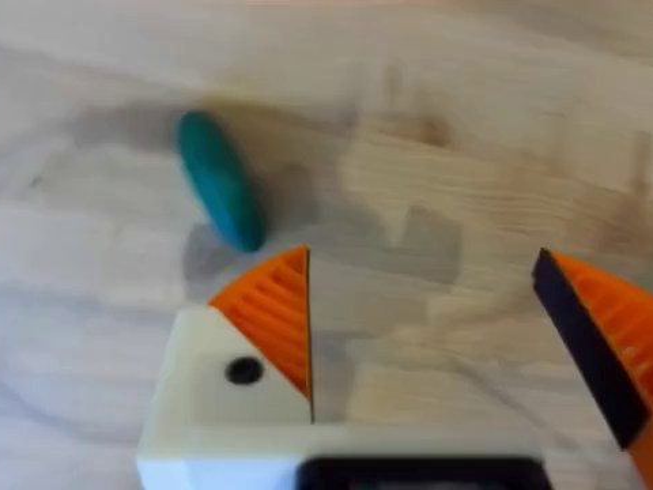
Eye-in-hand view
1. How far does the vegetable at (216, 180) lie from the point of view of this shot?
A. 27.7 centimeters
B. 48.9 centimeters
A. 27.7 centimeters
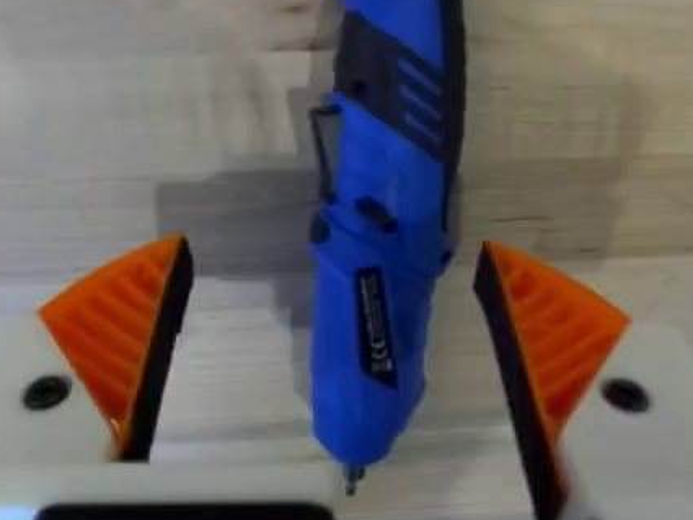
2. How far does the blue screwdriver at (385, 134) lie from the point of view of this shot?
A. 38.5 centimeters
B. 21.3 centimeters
B. 21.3 centimeters
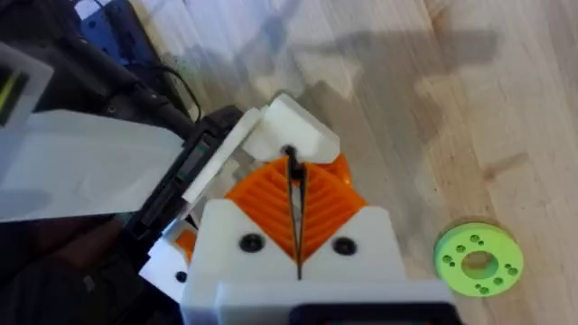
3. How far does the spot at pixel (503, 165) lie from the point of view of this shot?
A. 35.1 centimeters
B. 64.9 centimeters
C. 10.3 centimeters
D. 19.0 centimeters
A. 35.1 centimeters
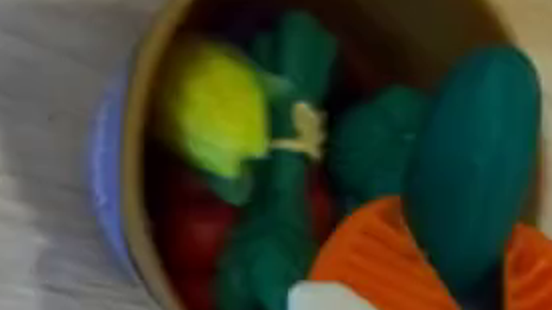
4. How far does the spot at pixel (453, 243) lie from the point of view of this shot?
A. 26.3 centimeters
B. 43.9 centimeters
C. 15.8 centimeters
C. 15.8 centimeters
